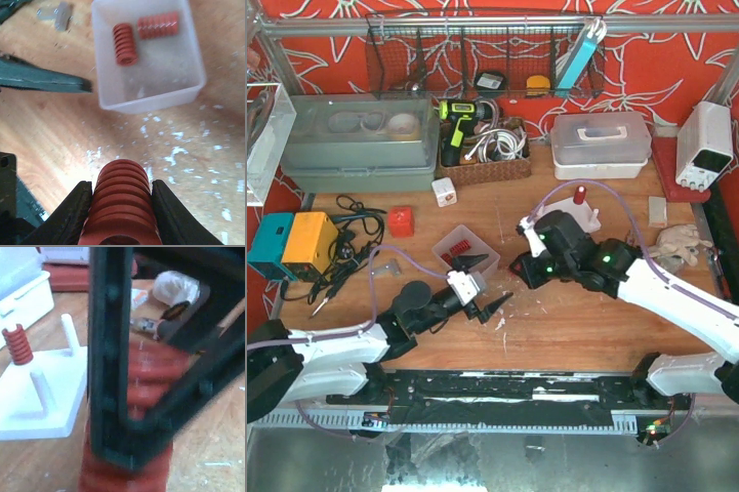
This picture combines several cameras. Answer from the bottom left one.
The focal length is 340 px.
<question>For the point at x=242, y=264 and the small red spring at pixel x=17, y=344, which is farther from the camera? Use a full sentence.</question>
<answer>Between the small red spring at pixel x=17, y=344 and the point at x=242, y=264, the one that lies farther from the camera is the small red spring at pixel x=17, y=344.</answer>
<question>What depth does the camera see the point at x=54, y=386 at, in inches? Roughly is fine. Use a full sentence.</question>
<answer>From the viewpoint of this photo, the point at x=54, y=386 is 16 in away.</answer>
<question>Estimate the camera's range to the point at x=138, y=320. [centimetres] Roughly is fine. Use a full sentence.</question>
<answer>The estimated depth of the point at x=138, y=320 from the camera is 51 cm.</answer>
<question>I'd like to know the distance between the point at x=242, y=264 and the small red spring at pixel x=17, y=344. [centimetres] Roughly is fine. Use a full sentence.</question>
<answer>The actual distance between the point at x=242, y=264 and the small red spring at pixel x=17, y=344 is close to 42 cm.</answer>
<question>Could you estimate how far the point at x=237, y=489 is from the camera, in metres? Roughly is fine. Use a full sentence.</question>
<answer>From where the picture was taken, the point at x=237, y=489 is about 0.28 m away.</answer>
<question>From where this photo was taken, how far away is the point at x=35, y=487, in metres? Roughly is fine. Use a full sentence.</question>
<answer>From the viewpoint of this photo, the point at x=35, y=487 is 0.32 m away.</answer>
